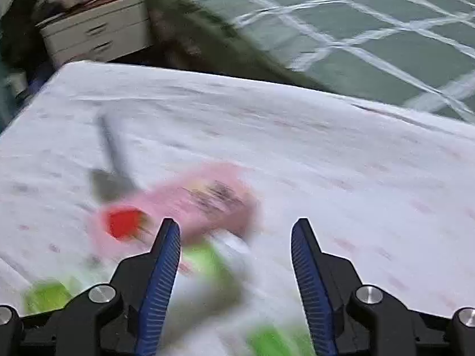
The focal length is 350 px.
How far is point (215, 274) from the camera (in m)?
0.20
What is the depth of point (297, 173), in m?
0.31
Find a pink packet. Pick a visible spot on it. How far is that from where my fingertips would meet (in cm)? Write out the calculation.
Where the fingertips would meet: at (236, 239), depth ≈ 12.9 cm
Pink packet: at (210, 198), depth ≈ 24.9 cm
Forward = object depth − fingertip depth = 24.9 − 12.9 = 12.0 cm
Right of the fingertips ≈ -1.8 cm
Down from the fingertips ≈ 0.3 cm
Total distance = √(forward² + right² + down²) = √(12.0² + (-1.8)² + 0.3²) = 12.1 cm
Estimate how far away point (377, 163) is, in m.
0.30
